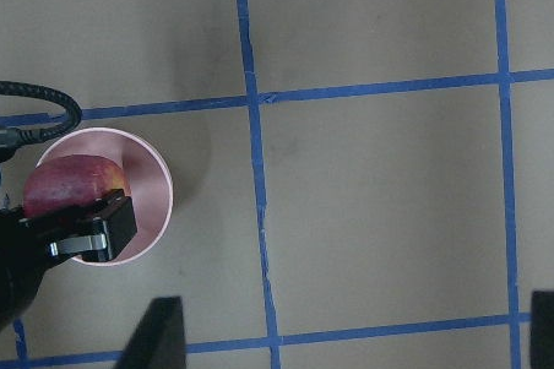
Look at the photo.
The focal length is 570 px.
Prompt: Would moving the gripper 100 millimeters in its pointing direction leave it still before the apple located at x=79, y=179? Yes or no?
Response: yes

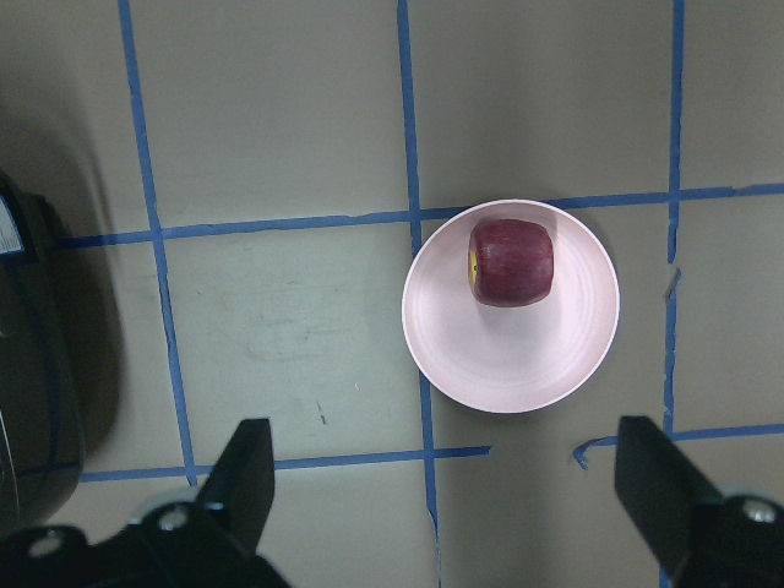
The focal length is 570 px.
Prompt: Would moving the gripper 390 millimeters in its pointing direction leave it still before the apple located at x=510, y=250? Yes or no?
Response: no

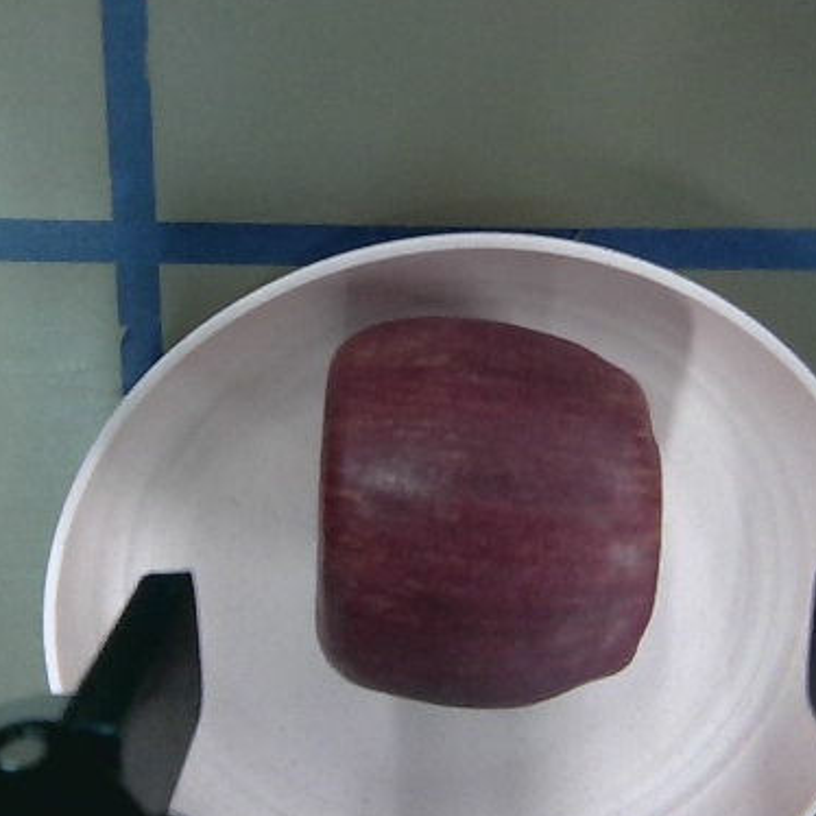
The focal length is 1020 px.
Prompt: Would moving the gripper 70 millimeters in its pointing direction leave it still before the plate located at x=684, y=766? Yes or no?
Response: yes

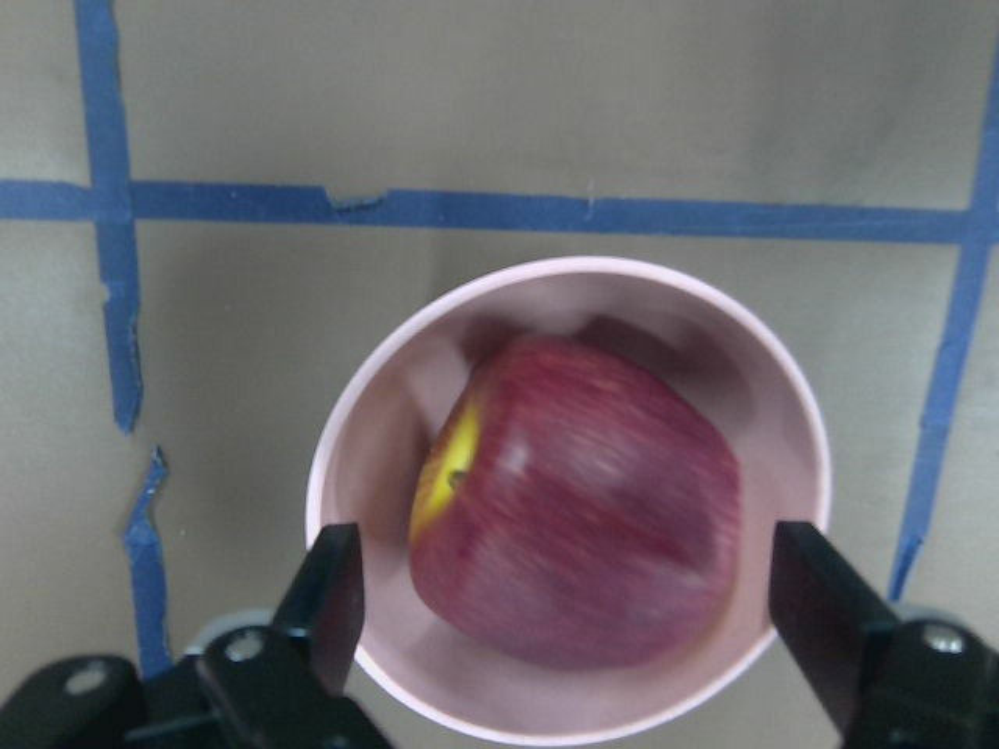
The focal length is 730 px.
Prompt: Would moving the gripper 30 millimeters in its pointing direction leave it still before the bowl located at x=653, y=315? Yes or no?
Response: yes

